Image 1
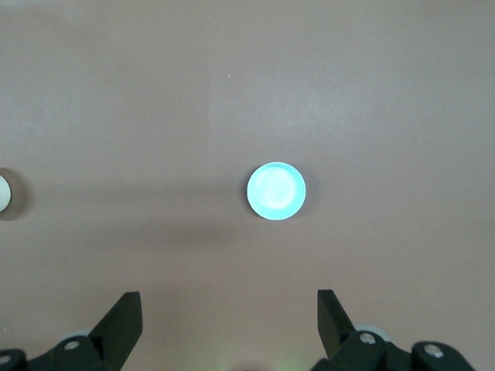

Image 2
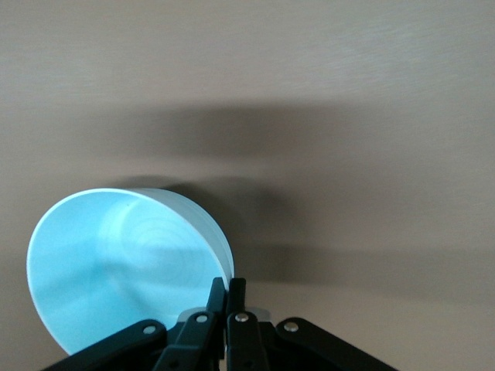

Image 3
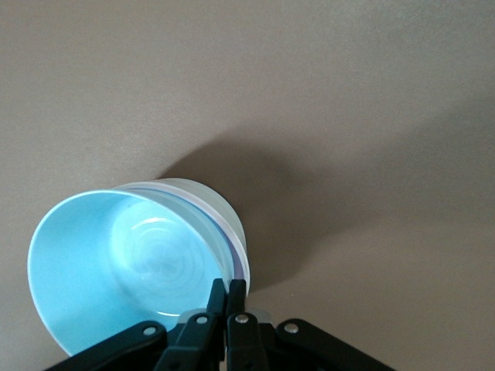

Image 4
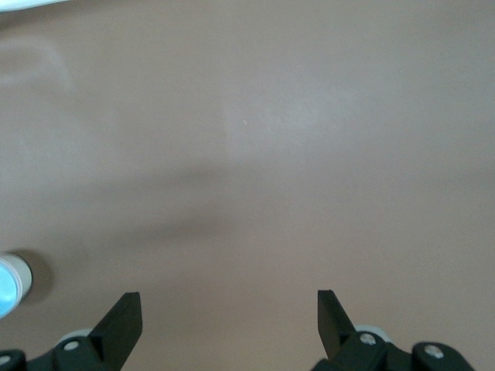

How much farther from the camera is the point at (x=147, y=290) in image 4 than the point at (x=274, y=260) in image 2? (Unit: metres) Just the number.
0.440

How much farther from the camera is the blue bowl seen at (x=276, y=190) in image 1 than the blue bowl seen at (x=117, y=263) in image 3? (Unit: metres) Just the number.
0.434

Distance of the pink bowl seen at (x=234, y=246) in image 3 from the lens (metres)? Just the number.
0.170

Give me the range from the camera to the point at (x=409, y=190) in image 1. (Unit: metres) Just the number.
0.646

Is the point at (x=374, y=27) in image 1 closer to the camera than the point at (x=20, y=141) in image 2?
No.

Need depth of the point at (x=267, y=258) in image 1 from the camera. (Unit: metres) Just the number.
0.671

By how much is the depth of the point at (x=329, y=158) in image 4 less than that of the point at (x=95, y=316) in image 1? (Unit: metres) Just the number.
0.107

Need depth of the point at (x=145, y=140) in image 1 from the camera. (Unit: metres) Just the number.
0.637

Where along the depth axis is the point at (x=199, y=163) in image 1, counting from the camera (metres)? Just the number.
0.643

